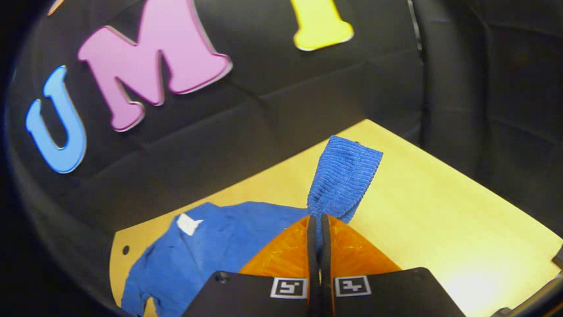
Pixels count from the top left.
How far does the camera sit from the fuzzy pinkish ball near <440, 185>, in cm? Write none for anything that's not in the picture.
none

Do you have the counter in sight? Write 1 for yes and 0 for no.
1

